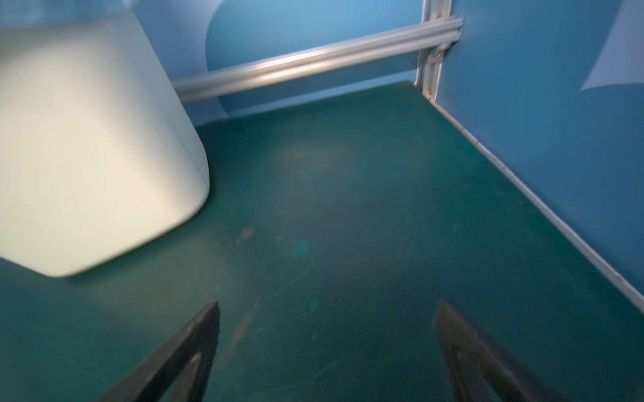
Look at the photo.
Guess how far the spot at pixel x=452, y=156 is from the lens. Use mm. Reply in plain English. Somewhere near 285 mm.
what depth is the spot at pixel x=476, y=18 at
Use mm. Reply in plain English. About 323 mm from the camera.
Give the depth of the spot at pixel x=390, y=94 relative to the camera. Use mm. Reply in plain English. I'd estimate 421 mm.
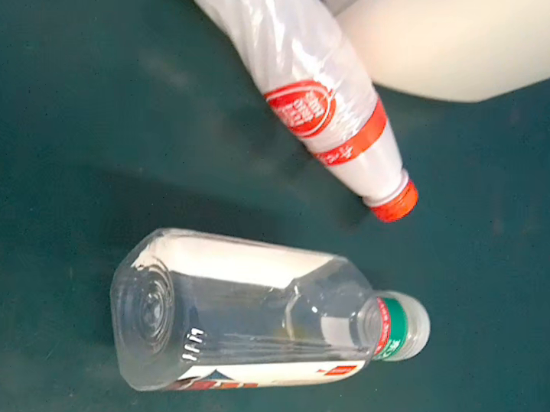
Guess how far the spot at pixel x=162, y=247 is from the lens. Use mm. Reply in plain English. Somewhere near 218 mm.
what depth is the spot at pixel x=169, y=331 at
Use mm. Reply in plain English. About 200 mm from the camera.
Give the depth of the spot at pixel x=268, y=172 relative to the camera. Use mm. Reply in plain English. I'd estimate 331 mm.
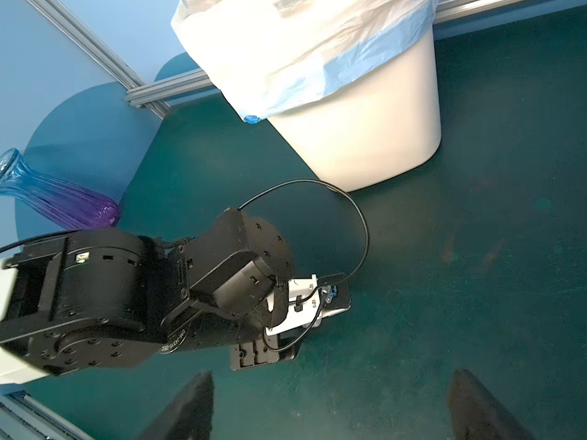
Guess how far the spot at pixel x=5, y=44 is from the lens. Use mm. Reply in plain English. Somewhere near 694 mm.
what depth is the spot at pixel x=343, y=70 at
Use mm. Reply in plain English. About 261 mm from the camera.
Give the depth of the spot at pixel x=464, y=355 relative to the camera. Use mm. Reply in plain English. I'd estimate 311 mm.
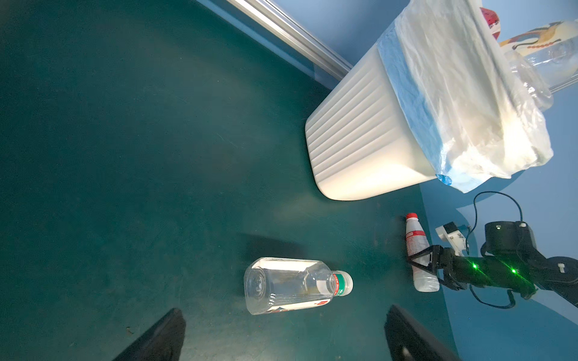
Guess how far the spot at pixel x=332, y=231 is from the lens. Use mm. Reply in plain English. Somewhere near 425 mm.
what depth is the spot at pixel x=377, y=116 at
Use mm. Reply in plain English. About 307 mm from the camera.
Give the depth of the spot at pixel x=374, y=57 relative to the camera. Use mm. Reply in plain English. I'd estimate 313 mm.
